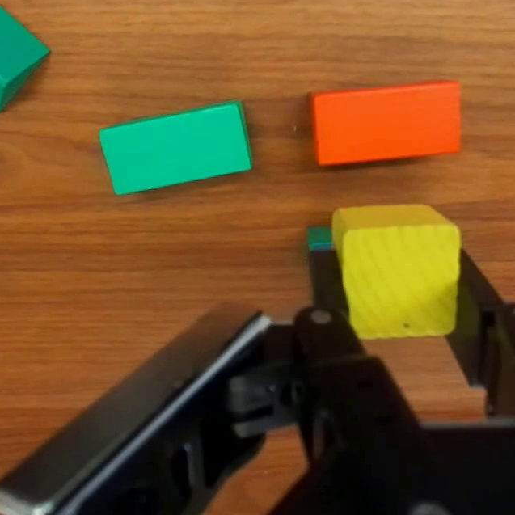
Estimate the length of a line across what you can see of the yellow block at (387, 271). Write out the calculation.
True size: about 3.0 cm
Edge pixels: (341, 274), (459, 268)
Apparent size = sqrt((459 - 341)^2 + (274 - 268)^2) = 118 px
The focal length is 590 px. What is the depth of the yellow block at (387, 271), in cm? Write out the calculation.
Depth = focal length * true size / apparent size = 590 * 3.0 / 118 = 15.0 cm
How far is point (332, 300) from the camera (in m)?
0.135
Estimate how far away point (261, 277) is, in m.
0.296
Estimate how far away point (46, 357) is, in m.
0.307
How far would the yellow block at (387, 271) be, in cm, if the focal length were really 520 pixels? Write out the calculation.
Depth = focal length * true size / apparent size = 520 * 3.0 / 118 = 13.2 cm
